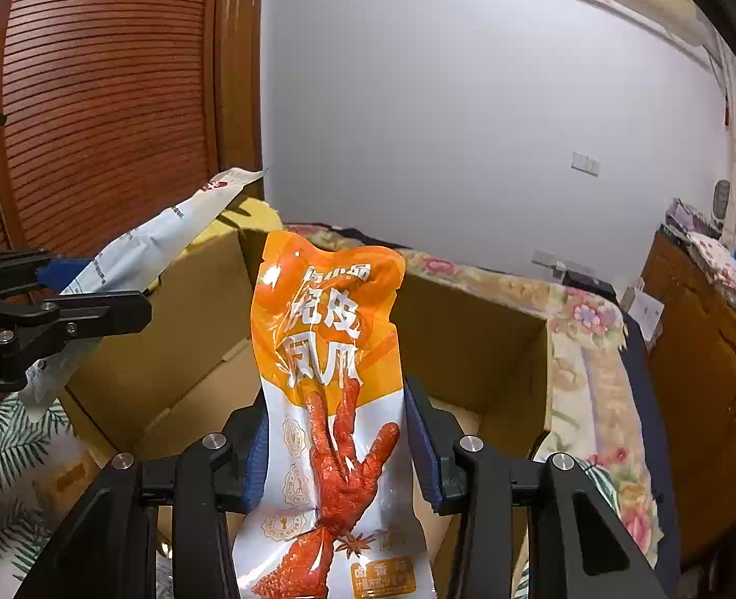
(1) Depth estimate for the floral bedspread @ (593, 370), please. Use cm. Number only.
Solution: 71.2
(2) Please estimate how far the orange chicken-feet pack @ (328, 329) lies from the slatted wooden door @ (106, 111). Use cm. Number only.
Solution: 87.2
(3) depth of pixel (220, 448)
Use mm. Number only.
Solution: 70
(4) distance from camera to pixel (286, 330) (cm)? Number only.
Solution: 11.4
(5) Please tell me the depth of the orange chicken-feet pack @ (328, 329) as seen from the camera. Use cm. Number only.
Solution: 11.6
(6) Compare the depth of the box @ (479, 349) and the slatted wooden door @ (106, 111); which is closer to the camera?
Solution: box
